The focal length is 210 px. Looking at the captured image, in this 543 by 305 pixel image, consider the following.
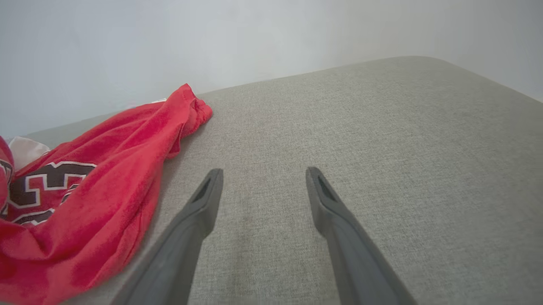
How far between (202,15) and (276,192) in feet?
1.574

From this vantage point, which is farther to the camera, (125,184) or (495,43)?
(495,43)

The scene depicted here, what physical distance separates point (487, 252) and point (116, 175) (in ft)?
0.873

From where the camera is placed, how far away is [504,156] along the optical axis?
6.27 inches

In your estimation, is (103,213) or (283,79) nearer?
(103,213)

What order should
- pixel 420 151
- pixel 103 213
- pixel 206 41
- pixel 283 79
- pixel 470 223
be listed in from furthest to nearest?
pixel 206 41 > pixel 283 79 > pixel 420 151 > pixel 103 213 > pixel 470 223

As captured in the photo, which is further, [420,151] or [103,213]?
[420,151]

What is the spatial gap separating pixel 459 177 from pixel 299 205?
12.2cm

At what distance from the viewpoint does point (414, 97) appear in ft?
0.794

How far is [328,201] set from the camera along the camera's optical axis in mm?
87

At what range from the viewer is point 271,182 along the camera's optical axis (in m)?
0.173

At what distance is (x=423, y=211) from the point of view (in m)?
0.137

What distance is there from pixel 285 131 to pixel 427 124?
0.140 metres

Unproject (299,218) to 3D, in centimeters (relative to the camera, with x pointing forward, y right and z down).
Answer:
(14.7, 1.9, 3.5)

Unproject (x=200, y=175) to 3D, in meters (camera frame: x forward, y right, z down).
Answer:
(0.192, -0.067, 0.006)

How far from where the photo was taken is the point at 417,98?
0.238 meters

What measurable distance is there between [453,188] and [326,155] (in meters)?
0.095

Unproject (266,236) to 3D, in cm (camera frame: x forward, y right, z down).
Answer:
(14.2, -0.4, 4.6)

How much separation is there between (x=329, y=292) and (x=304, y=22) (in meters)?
0.534

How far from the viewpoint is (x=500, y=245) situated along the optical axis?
0.114 meters

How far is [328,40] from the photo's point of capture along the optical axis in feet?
1.606

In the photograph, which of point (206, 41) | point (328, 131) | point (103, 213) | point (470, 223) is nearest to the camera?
point (470, 223)

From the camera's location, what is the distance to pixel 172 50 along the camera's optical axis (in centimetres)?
48.5
